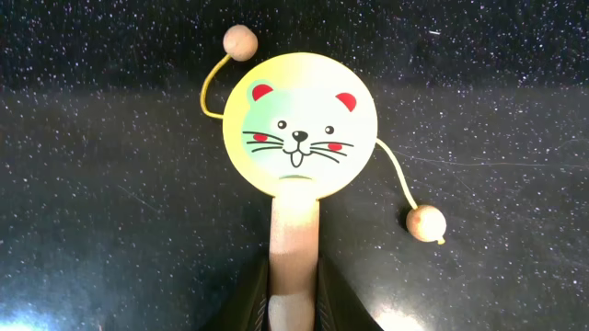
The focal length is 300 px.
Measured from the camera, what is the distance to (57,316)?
0.10m

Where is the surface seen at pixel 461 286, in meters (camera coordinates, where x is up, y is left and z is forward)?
(-0.040, -0.058, 0.102)

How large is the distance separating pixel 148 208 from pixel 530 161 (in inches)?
5.45

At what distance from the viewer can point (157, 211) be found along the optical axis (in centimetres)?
10.5

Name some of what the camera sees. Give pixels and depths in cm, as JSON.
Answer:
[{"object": "hand drum toy", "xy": [299, 138], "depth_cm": 8.8}, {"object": "wooden handle", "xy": [294, 244], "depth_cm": 8.6}]

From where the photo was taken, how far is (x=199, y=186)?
10.7cm

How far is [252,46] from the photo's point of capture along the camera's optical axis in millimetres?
107

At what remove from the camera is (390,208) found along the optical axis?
4.17 inches

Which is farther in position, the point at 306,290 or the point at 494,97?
the point at 494,97

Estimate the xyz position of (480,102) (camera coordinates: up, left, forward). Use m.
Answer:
(0.025, -0.071, 0.112)

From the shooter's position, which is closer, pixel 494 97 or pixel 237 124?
pixel 237 124

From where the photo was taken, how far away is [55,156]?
106 millimetres

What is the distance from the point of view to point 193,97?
11.1 centimetres

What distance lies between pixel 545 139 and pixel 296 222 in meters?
0.10

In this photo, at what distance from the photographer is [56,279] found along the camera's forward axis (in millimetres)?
100

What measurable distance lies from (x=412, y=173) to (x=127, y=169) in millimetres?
102

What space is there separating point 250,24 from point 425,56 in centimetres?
6.8
